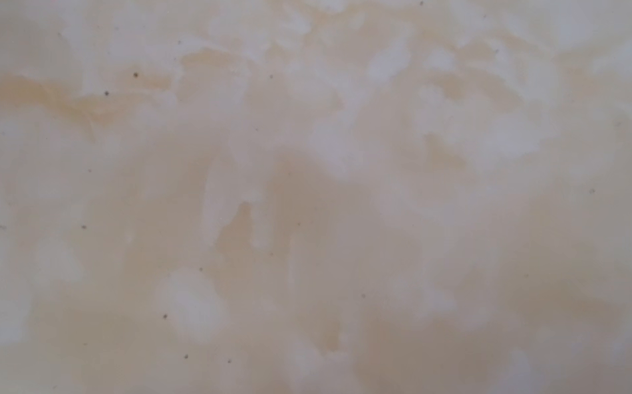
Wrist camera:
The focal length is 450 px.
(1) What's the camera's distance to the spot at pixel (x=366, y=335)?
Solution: Approximately 0.105 metres.
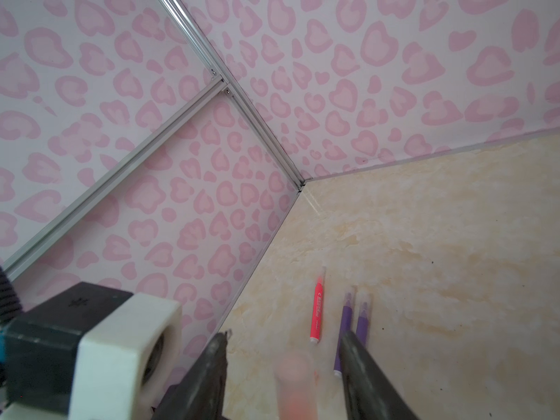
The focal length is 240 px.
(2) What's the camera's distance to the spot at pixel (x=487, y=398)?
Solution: Approximately 0.241 metres.
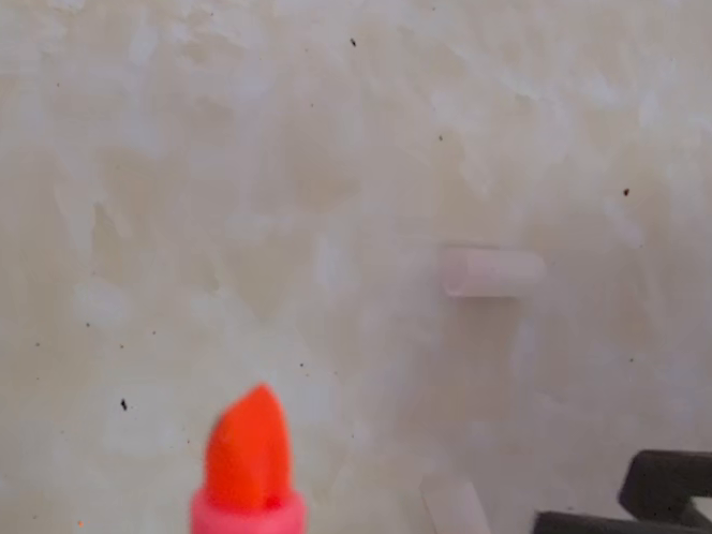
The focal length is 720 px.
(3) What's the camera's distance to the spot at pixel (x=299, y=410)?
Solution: Approximately 0.213 metres.
